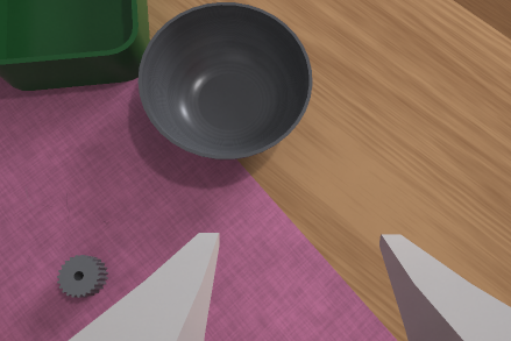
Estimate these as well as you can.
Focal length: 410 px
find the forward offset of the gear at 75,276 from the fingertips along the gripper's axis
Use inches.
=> 6.1 in
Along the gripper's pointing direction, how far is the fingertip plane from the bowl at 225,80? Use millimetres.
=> 289 mm
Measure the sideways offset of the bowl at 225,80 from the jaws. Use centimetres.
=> 5.8 cm to the left
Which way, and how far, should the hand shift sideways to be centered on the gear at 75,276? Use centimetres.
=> 17.3 cm to the left
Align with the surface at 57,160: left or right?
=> left
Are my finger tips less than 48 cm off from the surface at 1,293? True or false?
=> true
